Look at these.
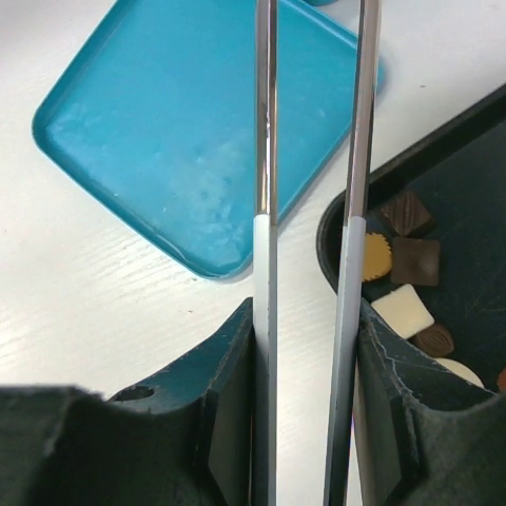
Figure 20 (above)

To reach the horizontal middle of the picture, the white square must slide left.
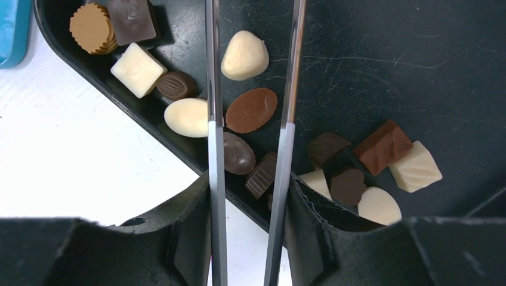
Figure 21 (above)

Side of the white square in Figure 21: left.
